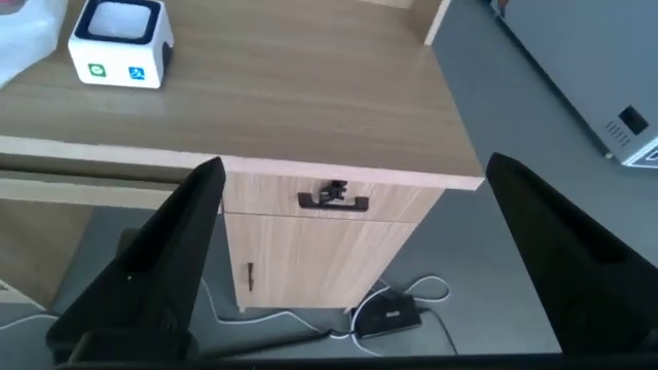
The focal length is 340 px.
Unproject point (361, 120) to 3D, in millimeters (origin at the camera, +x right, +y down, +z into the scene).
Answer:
(48, -90, 492)

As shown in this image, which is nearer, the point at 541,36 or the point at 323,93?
the point at 323,93

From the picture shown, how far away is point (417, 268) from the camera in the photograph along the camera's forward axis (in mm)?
1186

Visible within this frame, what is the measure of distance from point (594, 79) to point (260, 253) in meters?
2.240

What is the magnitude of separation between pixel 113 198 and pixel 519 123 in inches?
80.10

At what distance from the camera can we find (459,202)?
140.8cm

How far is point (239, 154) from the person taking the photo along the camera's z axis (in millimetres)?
409

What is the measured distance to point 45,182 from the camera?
44.3 centimetres

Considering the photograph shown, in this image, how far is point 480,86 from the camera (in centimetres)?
204.3

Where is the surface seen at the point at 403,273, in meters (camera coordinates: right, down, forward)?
(0.260, 0.319, 1.165)

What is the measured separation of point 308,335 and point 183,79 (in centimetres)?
78.0

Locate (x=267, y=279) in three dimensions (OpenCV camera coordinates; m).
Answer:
(-0.133, 0.210, 0.726)

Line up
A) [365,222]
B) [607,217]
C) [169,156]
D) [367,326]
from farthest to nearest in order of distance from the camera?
[607,217], [367,326], [365,222], [169,156]

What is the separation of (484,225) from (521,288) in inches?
10.46

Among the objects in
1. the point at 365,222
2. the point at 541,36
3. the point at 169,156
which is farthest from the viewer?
the point at 541,36

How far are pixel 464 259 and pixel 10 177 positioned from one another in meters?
1.263

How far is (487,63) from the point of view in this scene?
221.3 centimetres

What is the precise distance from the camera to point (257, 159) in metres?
0.412

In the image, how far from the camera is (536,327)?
1.144 m

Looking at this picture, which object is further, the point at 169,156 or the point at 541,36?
the point at 541,36

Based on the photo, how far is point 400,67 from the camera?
0.597 m

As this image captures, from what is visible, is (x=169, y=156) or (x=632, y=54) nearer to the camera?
(x=169, y=156)

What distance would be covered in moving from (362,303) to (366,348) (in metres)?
0.130
